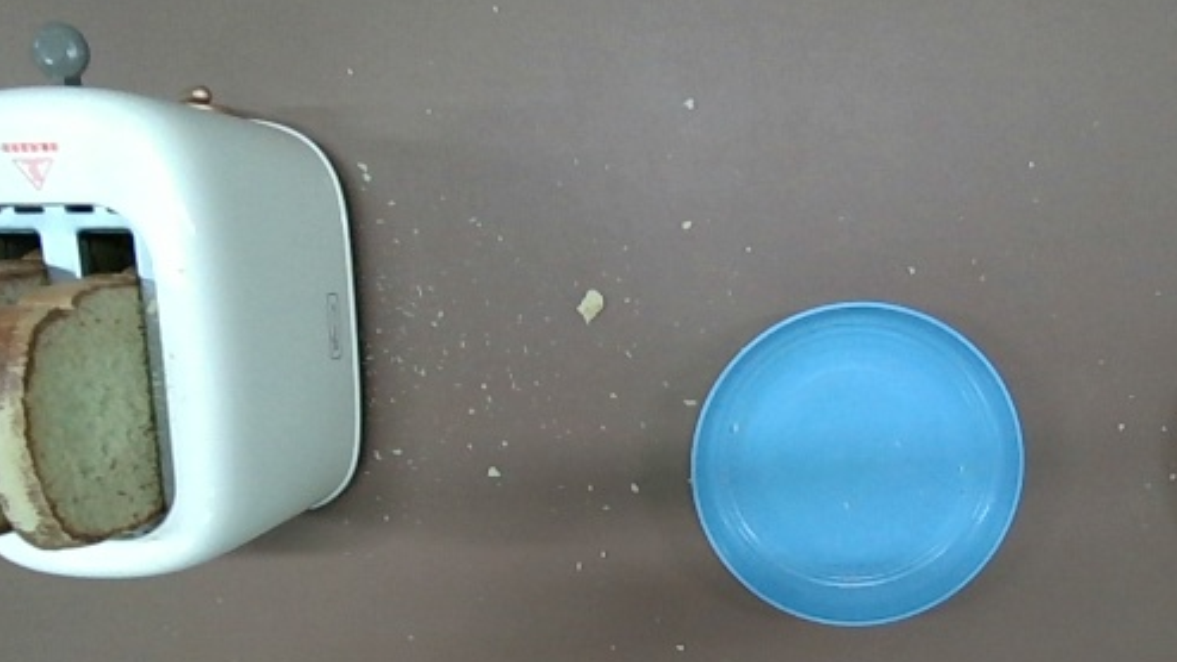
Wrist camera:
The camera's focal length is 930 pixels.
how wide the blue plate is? 0.200 metres
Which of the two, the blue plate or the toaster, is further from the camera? The blue plate
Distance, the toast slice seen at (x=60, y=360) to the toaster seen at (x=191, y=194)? 0.092 metres
